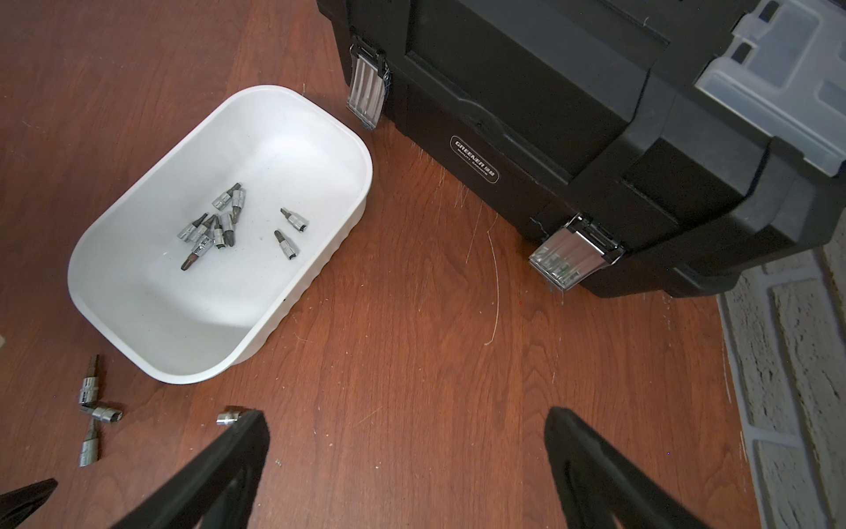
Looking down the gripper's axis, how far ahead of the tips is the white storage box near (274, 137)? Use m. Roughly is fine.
Approx. 0.30 meters
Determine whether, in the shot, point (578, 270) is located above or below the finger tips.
Above
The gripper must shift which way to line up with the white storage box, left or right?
Left
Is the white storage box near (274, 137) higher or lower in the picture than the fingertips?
Higher
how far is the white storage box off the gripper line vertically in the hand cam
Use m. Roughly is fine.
Up by 0.05 meters
